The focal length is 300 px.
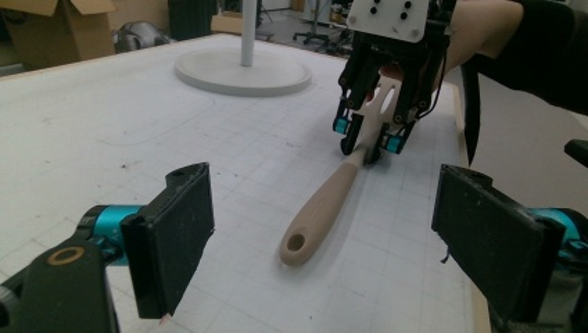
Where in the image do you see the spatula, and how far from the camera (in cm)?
(322, 208), 20.2 cm

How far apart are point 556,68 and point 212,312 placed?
38.3 centimetres

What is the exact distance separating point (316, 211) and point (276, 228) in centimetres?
3.0

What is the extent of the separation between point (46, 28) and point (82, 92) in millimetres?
2017

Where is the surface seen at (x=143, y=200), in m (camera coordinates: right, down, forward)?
(-0.106, 0.024, 0.210)

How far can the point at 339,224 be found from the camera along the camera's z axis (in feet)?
0.702

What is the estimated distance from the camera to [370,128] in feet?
1.027

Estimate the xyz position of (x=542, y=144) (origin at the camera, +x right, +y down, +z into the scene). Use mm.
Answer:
(1722, -149, 2066)

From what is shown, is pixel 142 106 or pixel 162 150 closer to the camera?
pixel 162 150

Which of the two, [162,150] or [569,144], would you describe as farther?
[569,144]

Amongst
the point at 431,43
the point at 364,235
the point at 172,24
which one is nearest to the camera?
the point at 364,235

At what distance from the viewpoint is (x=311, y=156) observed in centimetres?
28.7

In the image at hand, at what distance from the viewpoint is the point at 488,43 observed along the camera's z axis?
0.304 meters

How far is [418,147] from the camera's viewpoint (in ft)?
1.078

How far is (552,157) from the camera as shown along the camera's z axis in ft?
6.287

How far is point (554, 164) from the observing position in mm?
1840

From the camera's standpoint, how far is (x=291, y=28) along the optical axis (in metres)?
4.032

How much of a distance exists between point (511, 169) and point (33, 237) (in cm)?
207.5
